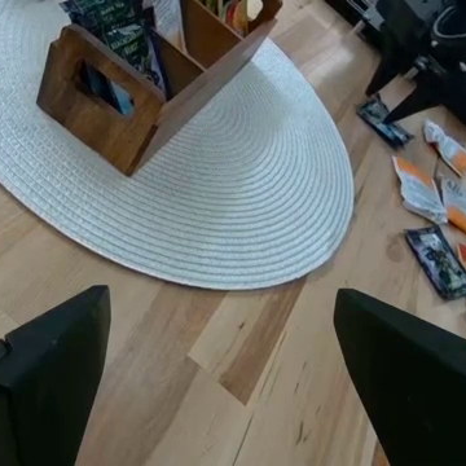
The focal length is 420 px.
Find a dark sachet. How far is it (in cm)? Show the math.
Position in the image: (432, 251)
Edges: (419, 229), (461, 297)
Size in pixels = √((461 − 419)² + (297 − 229)²) = 80 px
True size ≈ 7.4 cm
Depth = focal length × true size / size in pixels = 420 × 7.4 / 80 = 38.9 cm
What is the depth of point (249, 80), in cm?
42.1
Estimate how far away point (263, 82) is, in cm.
43.2
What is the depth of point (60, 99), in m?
0.267
